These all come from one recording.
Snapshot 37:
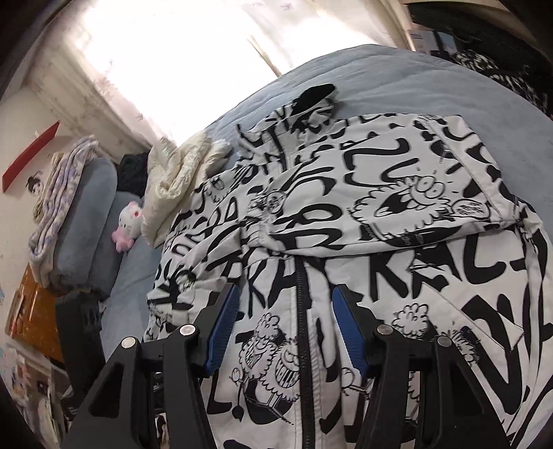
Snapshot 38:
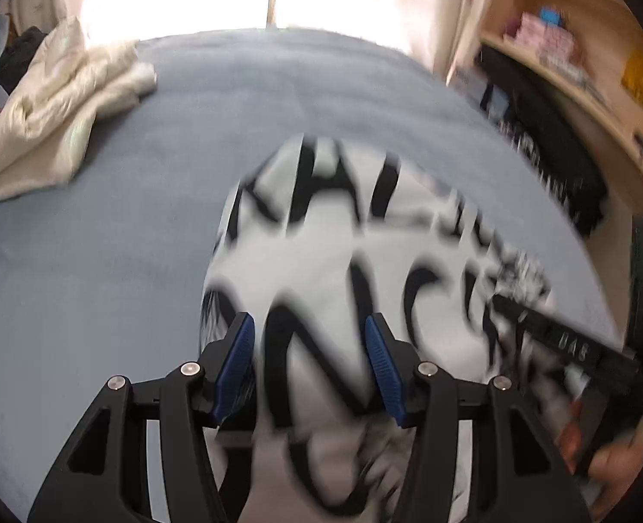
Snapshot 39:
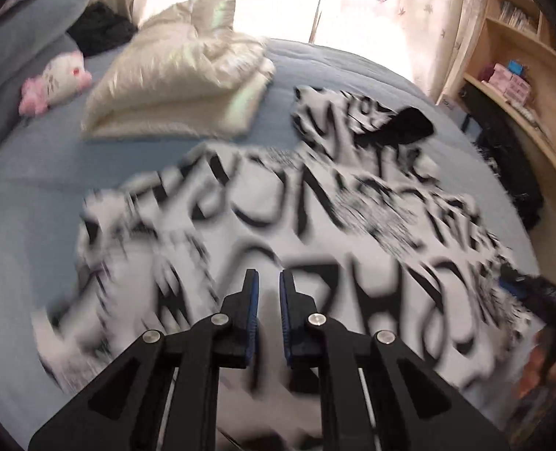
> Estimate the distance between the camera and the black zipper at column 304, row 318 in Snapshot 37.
0.264 metres.
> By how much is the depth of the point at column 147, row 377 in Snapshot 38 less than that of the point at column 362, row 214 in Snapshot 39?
0.095 metres.
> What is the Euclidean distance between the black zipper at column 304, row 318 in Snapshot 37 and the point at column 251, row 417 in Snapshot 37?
0.159 metres.
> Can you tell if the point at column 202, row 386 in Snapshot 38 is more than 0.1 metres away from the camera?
No.
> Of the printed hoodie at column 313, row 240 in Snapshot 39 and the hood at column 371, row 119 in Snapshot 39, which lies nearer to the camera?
The printed hoodie.
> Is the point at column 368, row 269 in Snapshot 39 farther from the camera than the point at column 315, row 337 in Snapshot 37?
No.
